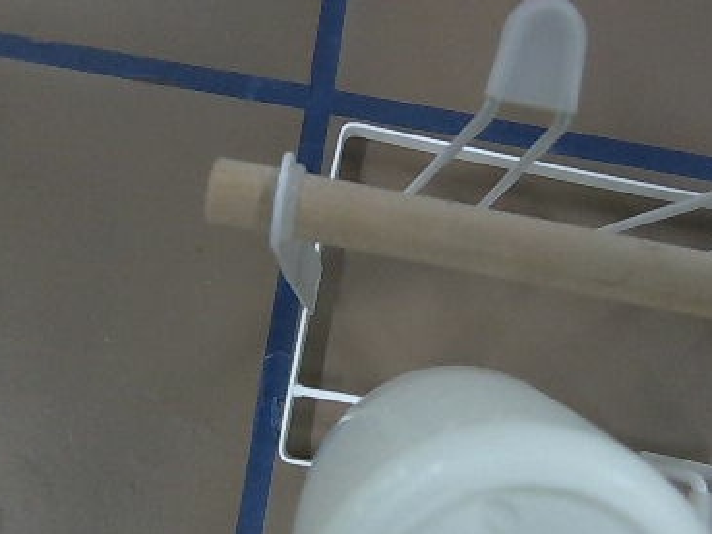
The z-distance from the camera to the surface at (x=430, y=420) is 144mm.
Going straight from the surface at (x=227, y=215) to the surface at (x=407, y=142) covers 183mm.
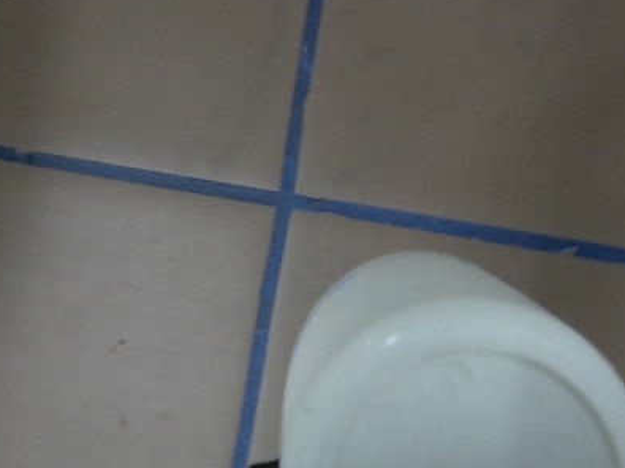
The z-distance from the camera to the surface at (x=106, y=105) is 498mm.
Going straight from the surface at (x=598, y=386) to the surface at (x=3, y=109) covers 484mm.
